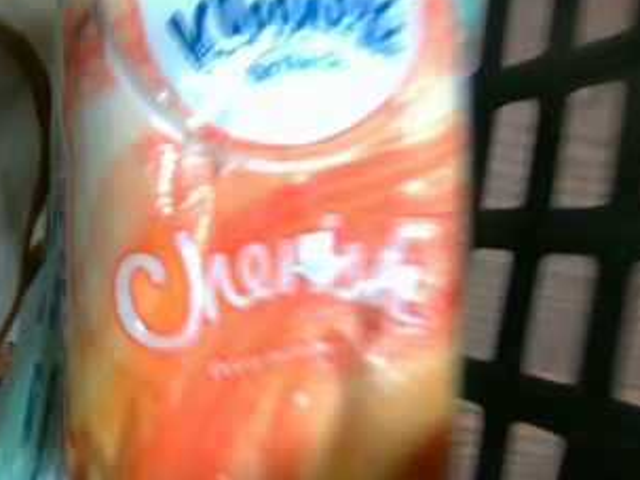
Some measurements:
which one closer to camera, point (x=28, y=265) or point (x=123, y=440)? point (x=123, y=440)
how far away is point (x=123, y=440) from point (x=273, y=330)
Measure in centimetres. 2.3 cm
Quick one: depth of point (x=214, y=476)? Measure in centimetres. 8.7 cm
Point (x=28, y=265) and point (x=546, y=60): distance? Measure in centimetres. 14.2 cm
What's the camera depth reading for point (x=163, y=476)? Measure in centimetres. 8.5 cm
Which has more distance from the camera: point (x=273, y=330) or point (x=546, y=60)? point (x=546, y=60)
